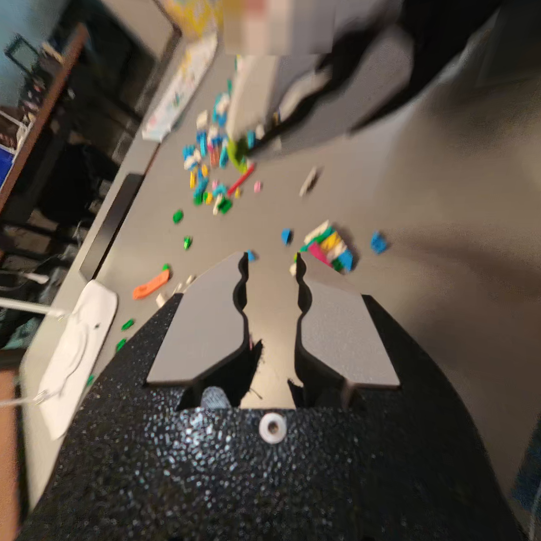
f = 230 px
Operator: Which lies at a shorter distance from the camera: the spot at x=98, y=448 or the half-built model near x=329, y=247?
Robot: spot at x=98, y=448
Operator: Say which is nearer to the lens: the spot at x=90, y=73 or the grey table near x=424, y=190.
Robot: grey table near x=424, y=190
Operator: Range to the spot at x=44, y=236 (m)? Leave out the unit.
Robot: 1.541
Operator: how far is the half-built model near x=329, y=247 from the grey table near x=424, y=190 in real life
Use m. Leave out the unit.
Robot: 0.078
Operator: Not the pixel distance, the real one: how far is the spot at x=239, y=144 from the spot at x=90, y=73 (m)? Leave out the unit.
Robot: 1.834
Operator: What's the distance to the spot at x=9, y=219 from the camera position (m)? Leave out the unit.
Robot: 1.210
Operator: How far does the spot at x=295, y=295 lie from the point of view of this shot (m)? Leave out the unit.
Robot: 0.199
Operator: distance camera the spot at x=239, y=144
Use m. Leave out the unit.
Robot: 0.113
